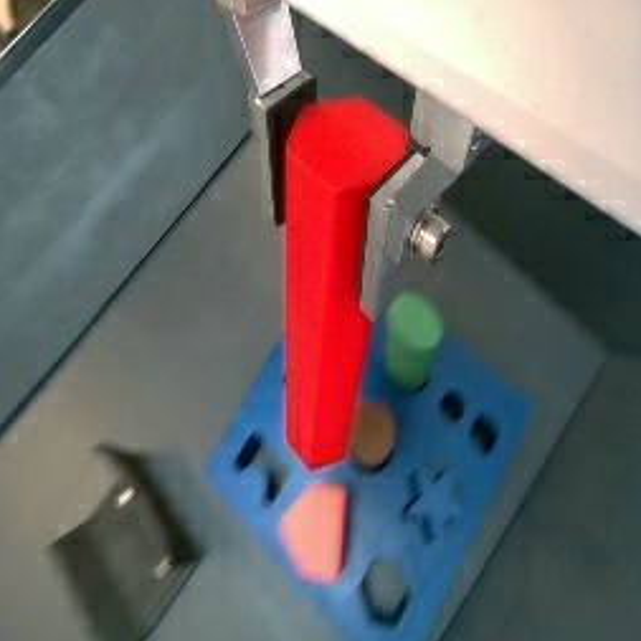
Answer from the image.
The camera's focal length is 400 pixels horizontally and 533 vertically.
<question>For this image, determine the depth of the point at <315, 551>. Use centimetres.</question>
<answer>31.3 cm</answer>
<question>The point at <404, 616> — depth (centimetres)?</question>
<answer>33.7 cm</answer>
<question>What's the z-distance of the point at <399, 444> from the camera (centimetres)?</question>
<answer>37.3 cm</answer>
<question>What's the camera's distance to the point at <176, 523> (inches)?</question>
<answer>16.3 in</answer>
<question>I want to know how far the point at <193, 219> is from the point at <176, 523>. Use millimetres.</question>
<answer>289 mm</answer>
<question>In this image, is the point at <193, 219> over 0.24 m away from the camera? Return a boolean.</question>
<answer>True</answer>
